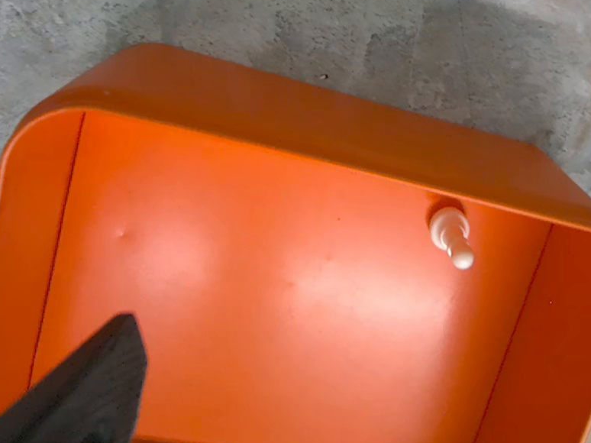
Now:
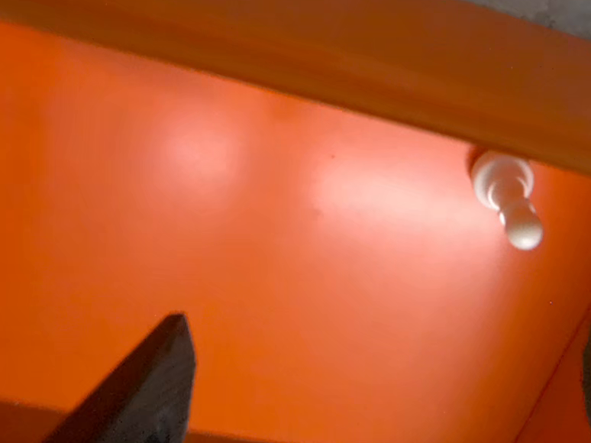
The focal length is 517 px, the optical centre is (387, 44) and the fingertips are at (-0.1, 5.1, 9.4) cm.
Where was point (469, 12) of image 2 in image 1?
[422, 120]
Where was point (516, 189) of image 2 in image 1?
[458, 232]
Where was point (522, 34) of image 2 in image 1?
[455, 132]
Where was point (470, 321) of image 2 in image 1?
[435, 339]
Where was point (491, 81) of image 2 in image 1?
[434, 159]
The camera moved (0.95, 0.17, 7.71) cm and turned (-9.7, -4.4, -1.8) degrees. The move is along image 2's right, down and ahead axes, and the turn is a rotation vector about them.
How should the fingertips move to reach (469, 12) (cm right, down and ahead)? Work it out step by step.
In image 1: (422, 120)
Lens distortion: small, but non-square pixels can throw off triangulation
Estimated depth ≈ 11.4 cm
Right of the camera = (x - centre x) * depth / focal length = (469 - 387) * 11.4 / 517 = 1.8 cm
Down from the camera = (y - centre y) * depth / focal length = (12 - 44) * 11.4 / 517 = -0.7 cm
Offset = (right, down, depth) - fingertips = (1.8, -0.7, 11.4) - (-0.1, 5.1, 9.4) = (1.9, -5.8, 2.0) cm
Between the fingers? no
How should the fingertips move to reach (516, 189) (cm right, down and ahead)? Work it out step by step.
In image 1: (458, 232)
Lens distortion: small, but non-square pixels can throw off triangulation
Estimated depth ≈ 12.4 cm
Right of the camera ≈ 3.1 cm
Down from the camera ≈ 3.2 cm
Offset = (right, down, depth) - fingertips = (3.1, 3.2, 12.4) - (-0.1, 5.1, 9.4) = (3.2, -1.9, 3.0) cm
Between the fingers? no
